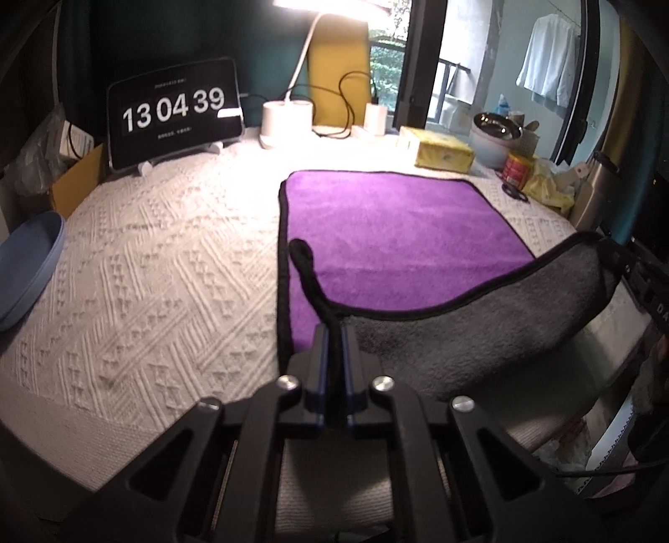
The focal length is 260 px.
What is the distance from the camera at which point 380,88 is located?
82.97 inches

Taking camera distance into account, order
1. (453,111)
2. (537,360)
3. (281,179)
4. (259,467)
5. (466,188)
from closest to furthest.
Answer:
(259,467) < (537,360) < (281,179) < (466,188) < (453,111)

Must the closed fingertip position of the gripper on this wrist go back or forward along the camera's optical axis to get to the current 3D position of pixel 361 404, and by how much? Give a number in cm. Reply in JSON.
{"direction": "back", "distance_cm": 6.1}

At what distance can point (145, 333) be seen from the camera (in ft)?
0.474

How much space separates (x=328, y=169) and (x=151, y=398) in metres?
0.339

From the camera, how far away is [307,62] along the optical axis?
0.363 m

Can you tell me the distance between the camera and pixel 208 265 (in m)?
0.197

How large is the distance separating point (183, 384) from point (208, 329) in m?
0.043

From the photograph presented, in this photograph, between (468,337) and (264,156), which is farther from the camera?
(264,156)

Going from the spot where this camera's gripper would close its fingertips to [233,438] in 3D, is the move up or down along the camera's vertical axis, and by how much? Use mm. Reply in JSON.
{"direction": "down", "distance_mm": 18}

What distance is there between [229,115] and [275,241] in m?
0.317

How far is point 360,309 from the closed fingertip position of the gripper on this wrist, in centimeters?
4.8

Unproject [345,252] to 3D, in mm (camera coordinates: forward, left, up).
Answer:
(218, -12, 15)

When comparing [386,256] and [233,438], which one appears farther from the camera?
[386,256]

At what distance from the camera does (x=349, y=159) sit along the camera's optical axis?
379 mm

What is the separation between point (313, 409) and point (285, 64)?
0.505 metres

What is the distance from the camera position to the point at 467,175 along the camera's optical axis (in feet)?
1.322

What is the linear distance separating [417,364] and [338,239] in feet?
0.436

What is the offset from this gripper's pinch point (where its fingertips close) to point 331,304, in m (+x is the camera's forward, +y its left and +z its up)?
(0.043, 0.000, 0.011)

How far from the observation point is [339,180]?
315 mm

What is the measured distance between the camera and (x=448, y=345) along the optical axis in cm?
14.5

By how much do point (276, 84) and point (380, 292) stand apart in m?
0.434

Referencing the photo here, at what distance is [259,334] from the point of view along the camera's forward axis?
0.526 ft

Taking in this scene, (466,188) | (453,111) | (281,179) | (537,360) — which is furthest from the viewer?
(453,111)

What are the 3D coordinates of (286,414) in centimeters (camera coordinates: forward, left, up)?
(6.8, 1.4, -4.4)

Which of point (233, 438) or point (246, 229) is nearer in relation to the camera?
point (233, 438)

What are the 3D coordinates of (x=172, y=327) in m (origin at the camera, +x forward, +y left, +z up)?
(0.152, 0.113, -0.041)
